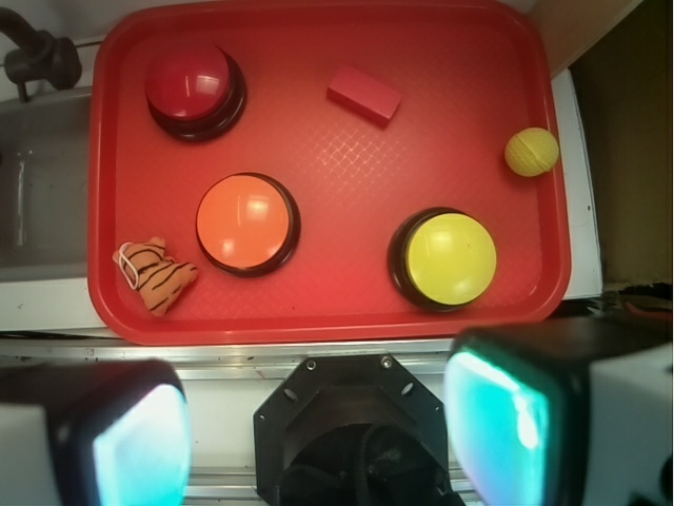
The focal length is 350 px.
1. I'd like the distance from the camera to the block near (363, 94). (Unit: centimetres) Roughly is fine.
29 centimetres
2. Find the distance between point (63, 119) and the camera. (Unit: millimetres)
305 millimetres
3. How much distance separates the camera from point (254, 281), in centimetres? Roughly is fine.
30 centimetres
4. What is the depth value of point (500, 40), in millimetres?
312 millimetres
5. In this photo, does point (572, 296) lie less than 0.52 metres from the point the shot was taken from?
Yes
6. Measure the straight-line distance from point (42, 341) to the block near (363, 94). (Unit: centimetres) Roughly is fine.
36 centimetres
